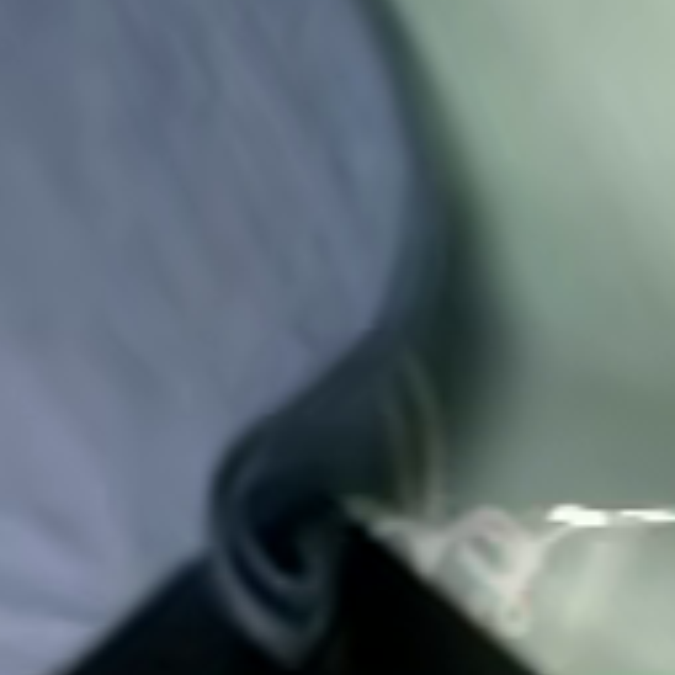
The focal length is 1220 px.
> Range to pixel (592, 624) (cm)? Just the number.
17.4
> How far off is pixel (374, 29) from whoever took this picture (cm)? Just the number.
13.7
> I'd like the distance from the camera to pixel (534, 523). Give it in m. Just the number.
0.169
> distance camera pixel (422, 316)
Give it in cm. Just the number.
15.8
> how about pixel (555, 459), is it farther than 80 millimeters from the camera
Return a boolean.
true
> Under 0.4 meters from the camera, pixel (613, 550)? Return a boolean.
true
